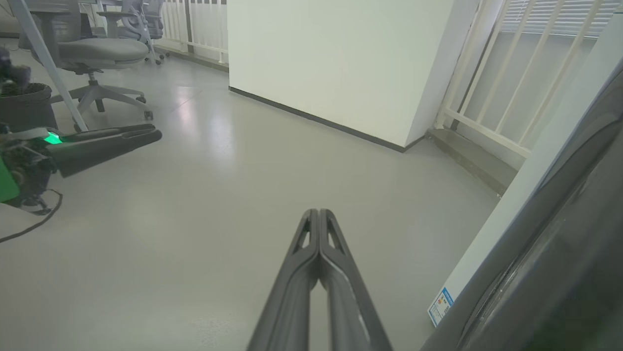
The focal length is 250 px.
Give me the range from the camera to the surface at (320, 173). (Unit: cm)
131.9 centimetres
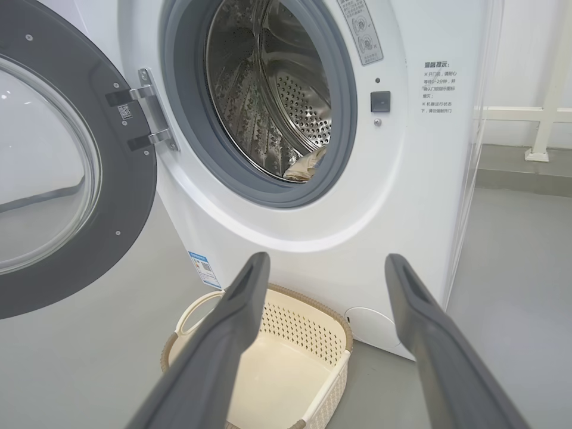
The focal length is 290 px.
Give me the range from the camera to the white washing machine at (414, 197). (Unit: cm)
34.4 centimetres
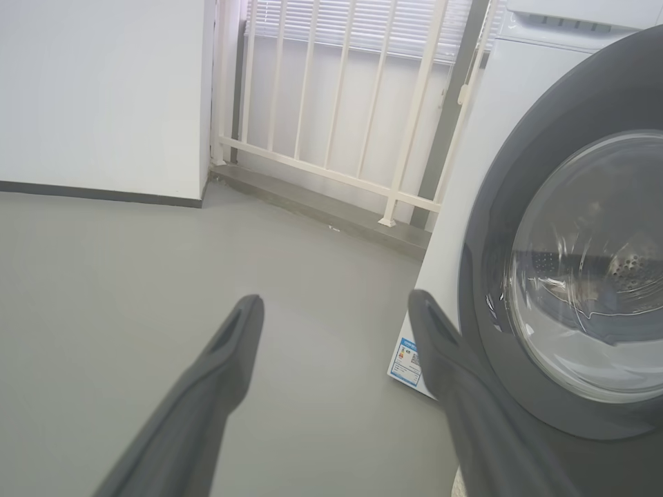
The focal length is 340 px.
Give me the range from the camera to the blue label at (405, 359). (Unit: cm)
74.3 centimetres
